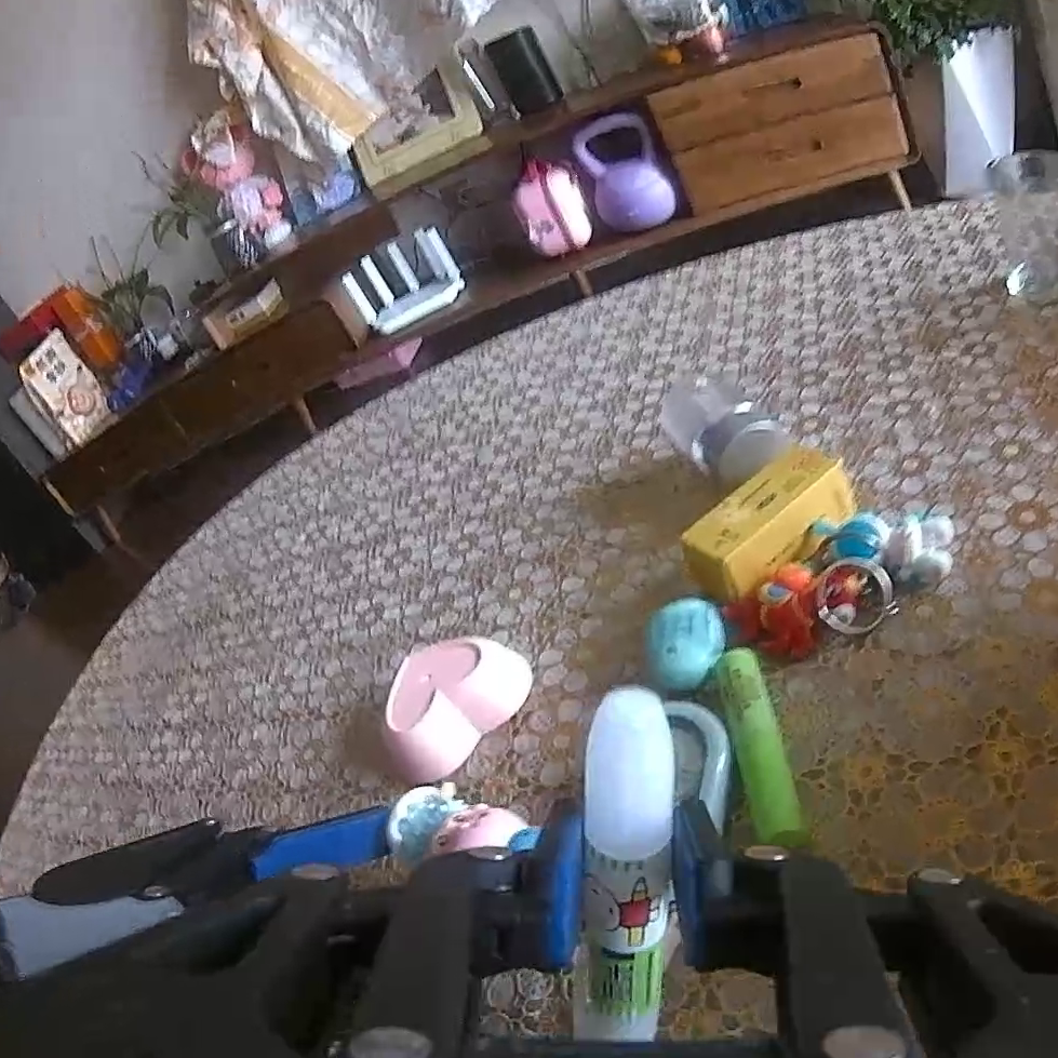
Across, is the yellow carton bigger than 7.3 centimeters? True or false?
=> False.
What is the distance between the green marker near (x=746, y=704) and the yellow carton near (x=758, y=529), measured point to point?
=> 7.5 centimeters
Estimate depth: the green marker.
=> 28.2 centimeters.
